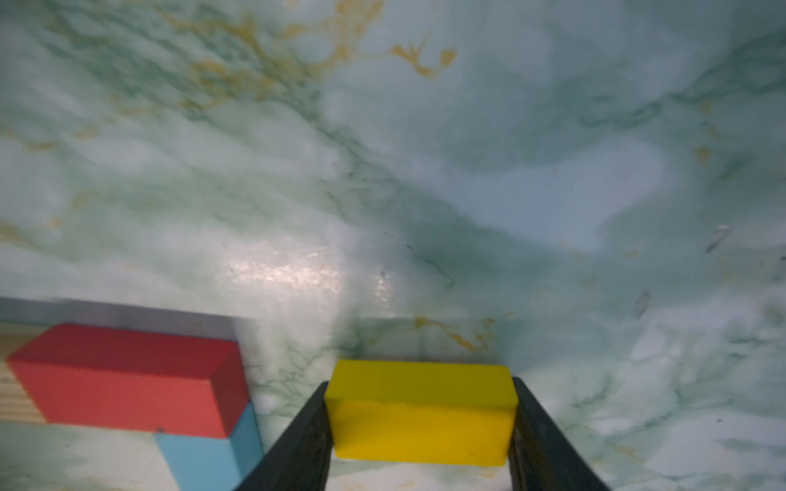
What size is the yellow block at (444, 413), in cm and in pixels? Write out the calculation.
Physical size ≈ 5.6 cm
Edges: (327, 408), (514, 416)
Size in pixels = sqrt((514 - 327)^2 + (416 - 408)^2) = 187 px
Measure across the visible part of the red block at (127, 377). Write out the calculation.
Physical size ≈ 3.3 cm
Edges: (123, 429), (132, 331)
Size in pixels = sqrt((132 - 123)^2 + (429 - 331)^2) = 98 px
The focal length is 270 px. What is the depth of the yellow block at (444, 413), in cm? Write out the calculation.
Distance = focal length * physical size / size in pixels = 270 * 5.6 / 187 = 8.1 cm
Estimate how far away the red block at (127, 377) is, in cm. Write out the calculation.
Distance = focal length * physical size / size in pixels = 270 * 3.3 / 98 = 9.1 cm
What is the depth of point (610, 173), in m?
0.07
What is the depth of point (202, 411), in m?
0.09
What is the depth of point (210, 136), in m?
0.07
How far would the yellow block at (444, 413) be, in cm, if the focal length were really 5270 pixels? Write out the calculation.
Distance = focal length * physical size / size in pixels = 5270 * 5.6 / 187 = 157.8 cm
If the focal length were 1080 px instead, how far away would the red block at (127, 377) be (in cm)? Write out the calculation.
Distance = focal length * physical size / size in pixels = 1080 * 3.3 / 98 = 36.4 cm
